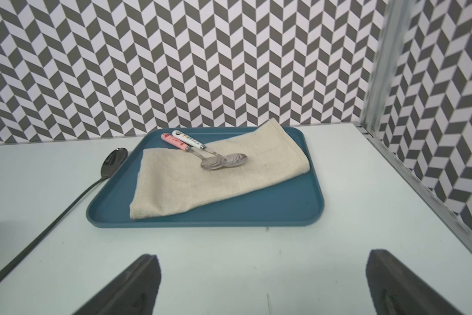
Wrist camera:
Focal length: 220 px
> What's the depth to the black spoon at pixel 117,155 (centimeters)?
The camera is 36.0 cm from the black spoon at pixel 117,155.
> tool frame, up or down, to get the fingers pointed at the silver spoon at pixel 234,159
For pointing at the silver spoon at pixel 234,159, the required vertical shift in the gripper's frame is down.
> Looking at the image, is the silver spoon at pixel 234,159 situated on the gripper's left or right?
My answer: left.
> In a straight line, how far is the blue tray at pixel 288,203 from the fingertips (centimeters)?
20.2 cm from the fingertips.
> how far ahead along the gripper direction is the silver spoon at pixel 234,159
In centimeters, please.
21.5 cm ahead.
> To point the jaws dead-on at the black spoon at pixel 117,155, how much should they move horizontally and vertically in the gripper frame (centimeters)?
The sideways and vertical offset from the gripper's axis to the black spoon at pixel 117,155 is 21.2 cm to the left and 10.5 cm down.
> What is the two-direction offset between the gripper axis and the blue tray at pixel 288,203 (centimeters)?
Aligning the claw with the blue tray at pixel 288,203 in gripper coordinates takes 5.5 cm to the right and 11.8 cm down.
